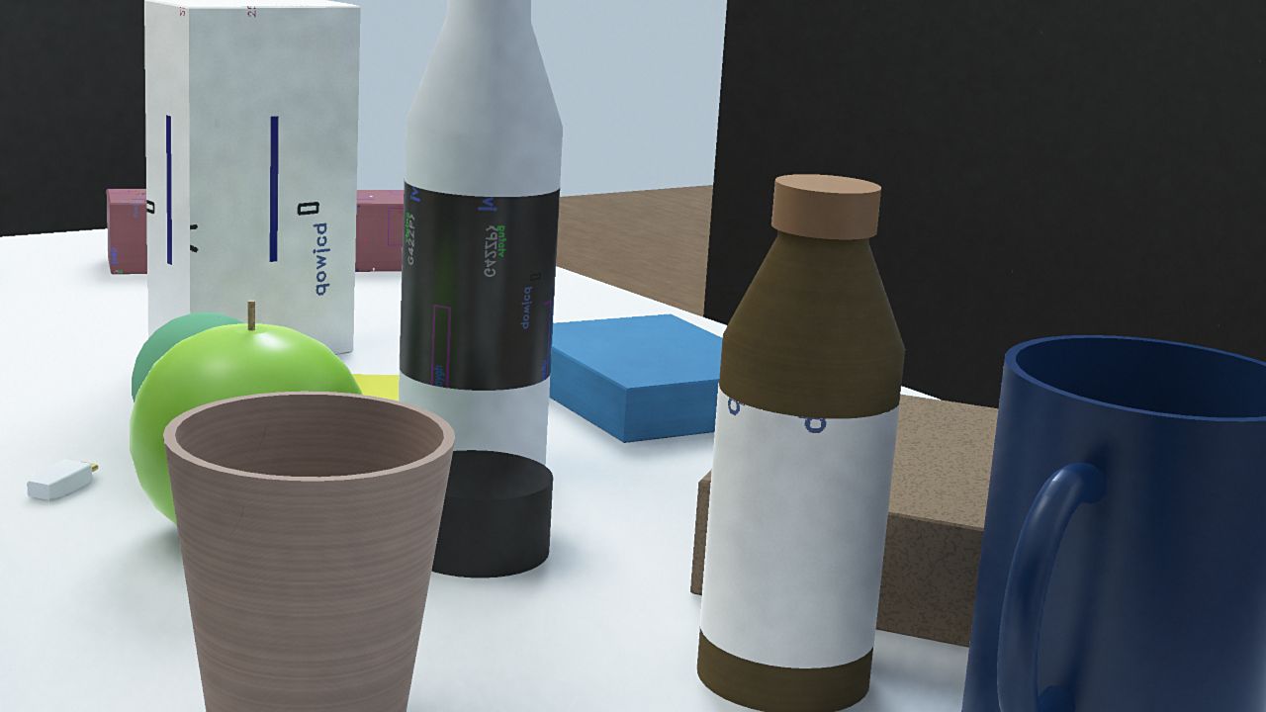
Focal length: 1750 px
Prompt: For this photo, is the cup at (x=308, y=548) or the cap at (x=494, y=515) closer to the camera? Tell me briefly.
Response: The cup is closest.

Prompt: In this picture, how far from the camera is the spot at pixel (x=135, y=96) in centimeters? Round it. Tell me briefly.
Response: I'd say 130 cm.

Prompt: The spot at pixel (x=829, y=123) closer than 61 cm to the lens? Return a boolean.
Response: False

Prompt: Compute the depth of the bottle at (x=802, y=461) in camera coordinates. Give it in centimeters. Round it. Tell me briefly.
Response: I'd estimate 49 cm.

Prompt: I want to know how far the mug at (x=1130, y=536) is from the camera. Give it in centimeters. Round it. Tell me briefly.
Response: It's about 45 cm away.

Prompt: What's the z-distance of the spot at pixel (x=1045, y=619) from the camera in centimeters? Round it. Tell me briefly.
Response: I'd estimate 47 cm.

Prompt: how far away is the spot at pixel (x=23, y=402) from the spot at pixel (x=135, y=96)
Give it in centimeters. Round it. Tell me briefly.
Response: roughly 60 cm

